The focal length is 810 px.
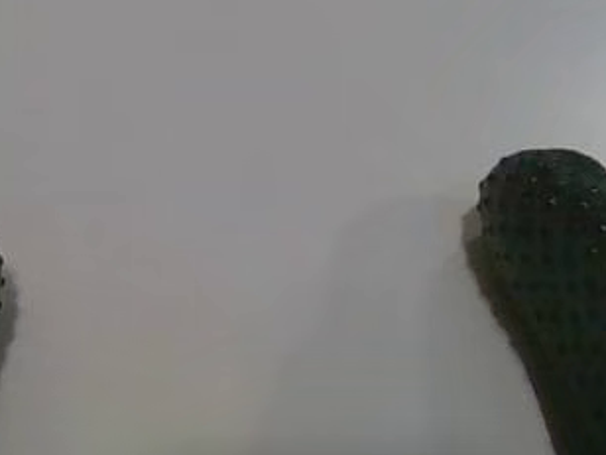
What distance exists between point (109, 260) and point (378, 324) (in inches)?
1.46

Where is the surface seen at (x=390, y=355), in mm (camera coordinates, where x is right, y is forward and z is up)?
(10, 103, -16)

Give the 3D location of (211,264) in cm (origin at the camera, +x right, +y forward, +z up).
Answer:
(-1.3, 11.0, -0.5)

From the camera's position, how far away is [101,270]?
0.356ft

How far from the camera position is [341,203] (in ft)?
0.379

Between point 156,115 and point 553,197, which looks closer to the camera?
point 553,197

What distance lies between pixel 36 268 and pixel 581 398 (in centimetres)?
6.9

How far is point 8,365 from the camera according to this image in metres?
0.100

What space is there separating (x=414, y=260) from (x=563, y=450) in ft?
0.094

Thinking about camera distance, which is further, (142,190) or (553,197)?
(142,190)

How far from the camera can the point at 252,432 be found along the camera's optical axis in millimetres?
98

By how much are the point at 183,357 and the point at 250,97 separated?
0.145ft

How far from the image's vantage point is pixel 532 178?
0.095 m

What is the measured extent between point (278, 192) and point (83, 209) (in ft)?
0.093

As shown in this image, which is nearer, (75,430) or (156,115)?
(75,430)

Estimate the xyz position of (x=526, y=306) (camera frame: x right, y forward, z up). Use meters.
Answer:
(0.025, 0.099, -0.009)

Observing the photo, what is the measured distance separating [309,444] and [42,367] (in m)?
0.035

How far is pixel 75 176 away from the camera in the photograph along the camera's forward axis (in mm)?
117

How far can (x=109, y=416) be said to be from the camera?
0.321 ft

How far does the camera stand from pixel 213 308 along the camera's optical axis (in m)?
0.107

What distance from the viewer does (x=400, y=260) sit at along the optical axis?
0.111 meters
